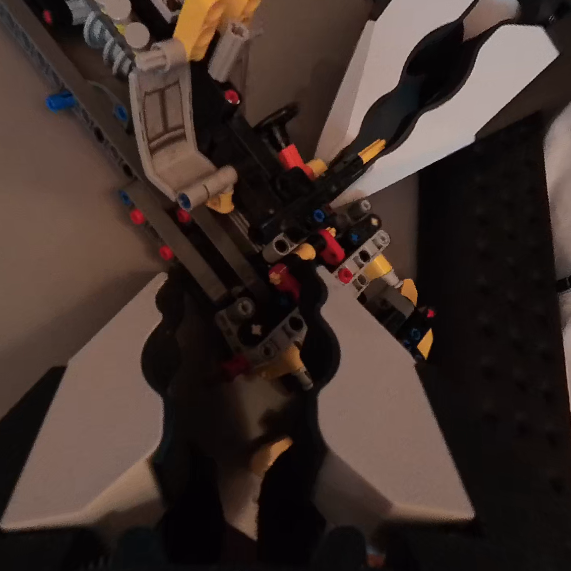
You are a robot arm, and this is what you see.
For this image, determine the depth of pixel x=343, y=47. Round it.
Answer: 25 centimeters
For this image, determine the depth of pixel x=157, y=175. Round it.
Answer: 13 centimeters
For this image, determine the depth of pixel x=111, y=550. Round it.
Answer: 6 centimeters
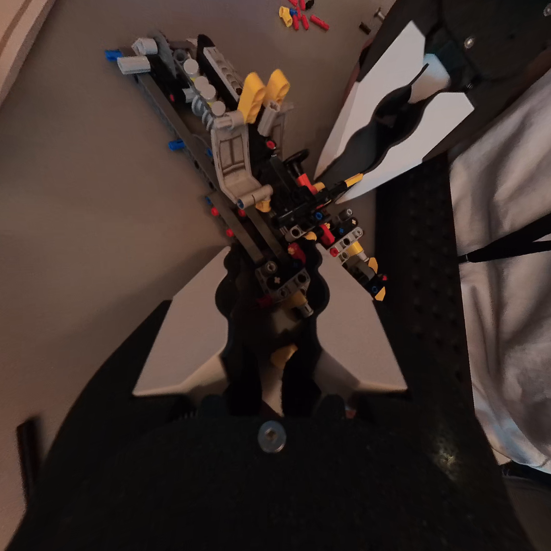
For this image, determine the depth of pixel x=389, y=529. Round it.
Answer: 4 centimeters
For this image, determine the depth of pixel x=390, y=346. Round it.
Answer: 8 centimeters
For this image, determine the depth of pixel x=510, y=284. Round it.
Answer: 21 centimeters
